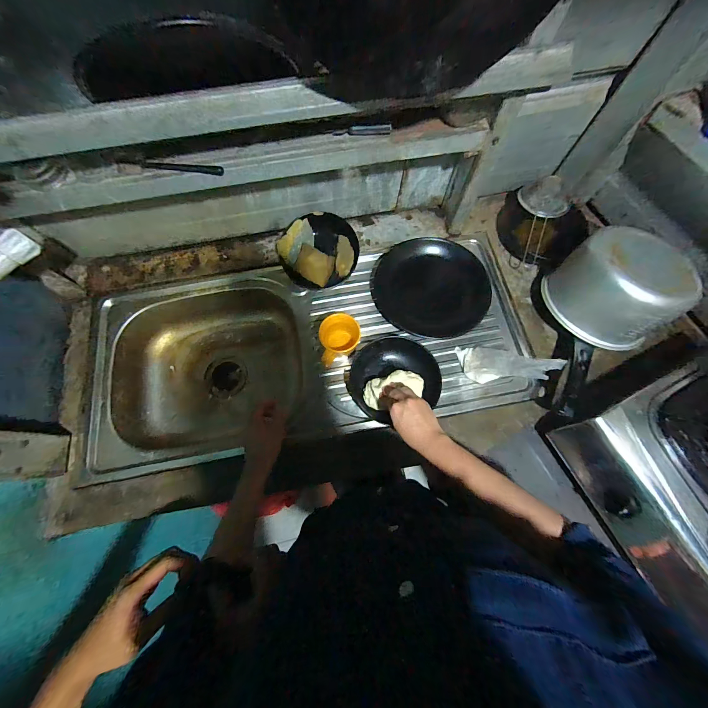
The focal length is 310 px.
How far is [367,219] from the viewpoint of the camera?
771mm

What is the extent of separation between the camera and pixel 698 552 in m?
0.464

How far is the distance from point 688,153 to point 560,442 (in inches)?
20.97

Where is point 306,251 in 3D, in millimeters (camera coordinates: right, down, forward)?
(-102, -221, 661)

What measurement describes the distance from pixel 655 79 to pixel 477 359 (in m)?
0.544

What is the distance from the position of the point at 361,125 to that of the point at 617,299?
1.759ft

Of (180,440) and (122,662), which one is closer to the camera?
(122,662)

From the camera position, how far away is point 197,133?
41.0 cm

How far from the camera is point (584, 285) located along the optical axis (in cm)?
58.1

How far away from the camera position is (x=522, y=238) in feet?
2.337

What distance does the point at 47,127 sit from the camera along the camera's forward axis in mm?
391

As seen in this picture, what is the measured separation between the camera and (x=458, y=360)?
66.9cm

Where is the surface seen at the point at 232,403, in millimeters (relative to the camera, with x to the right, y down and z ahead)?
(-299, 122, 760)

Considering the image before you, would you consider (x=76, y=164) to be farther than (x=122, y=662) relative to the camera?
Yes

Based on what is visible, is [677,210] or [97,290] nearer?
[677,210]

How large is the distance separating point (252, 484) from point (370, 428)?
0.797 feet

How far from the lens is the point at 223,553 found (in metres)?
0.439

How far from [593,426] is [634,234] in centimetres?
37.2

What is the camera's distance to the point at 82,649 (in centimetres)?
34.3

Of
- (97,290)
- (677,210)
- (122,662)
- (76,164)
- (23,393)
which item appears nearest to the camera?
(122,662)

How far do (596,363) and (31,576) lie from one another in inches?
43.82

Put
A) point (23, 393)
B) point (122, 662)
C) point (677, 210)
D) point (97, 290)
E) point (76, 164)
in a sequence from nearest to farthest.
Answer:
point (122, 662), point (76, 164), point (23, 393), point (677, 210), point (97, 290)

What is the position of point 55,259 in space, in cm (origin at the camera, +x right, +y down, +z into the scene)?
(-62.1, -19.6, 64.0)
